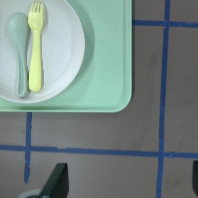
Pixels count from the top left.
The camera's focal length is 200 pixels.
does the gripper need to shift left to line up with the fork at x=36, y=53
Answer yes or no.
Yes.
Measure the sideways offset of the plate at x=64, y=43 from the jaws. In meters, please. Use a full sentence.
The lateral offset of the plate at x=64, y=43 from the gripper fingertips is 0.102 meters left.
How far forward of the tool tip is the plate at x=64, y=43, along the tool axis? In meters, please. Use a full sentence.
In the pointing direction, the distance still to close between the jaws and the plate at x=64, y=43 is 0.220 meters.
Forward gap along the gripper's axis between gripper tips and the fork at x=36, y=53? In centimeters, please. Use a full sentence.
For the fingertips to be even with the fork at x=36, y=53, the arm must advance 21.3 centimeters.
